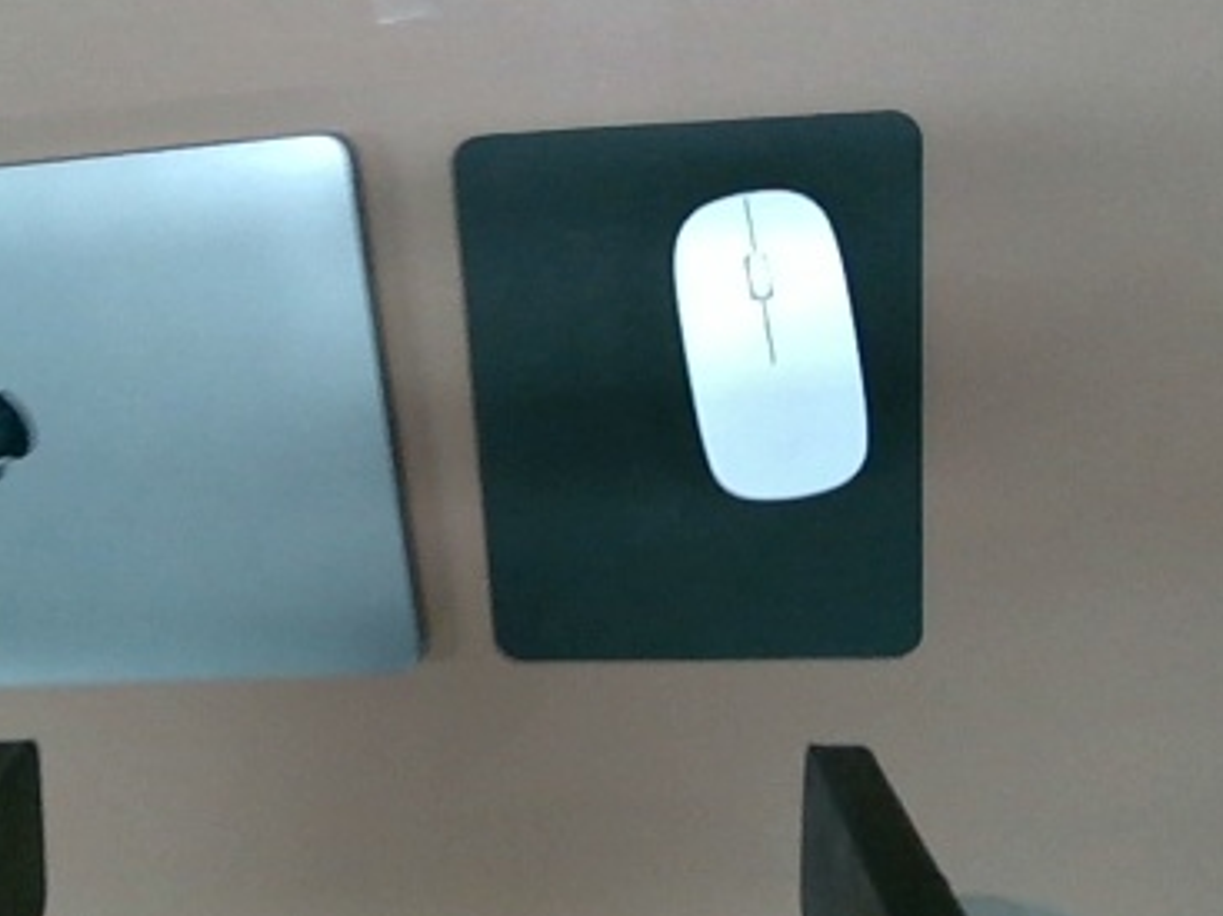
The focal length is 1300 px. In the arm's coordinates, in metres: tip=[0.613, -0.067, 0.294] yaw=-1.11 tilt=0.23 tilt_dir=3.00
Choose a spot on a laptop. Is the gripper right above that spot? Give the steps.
Laptop: pixel (14, 441)
Spot straight below the gripper: (591, 225)
Error right in the picture: about -0.222 m
Error up in the picture: about -0.086 m
Picture right, in the arm's axes = (cos(yaw), sin(yaw)) = (cos(-1.11), sin(-1.11)) = (0.445, -0.896)
Picture up, in the arm's axes = (-sin(yaw), cos(yaw)) = (0.896, 0.445)
Move = error right * picture right + error up * picture up = -0.222 * (0.445, -0.896) + (-0.086) * (0.896, 0.445) = (-0.176, 0.161) m
New position = tip + move = (0.613, -0.067) + (-0.176, 0.161) = (0.437, 0.094) m
Distance to move = sqrt((-0.176)^2 + 0.161^2) = 0.239 m
Lined up (within 0.02 m)? 0.239 >= 0.02, so no
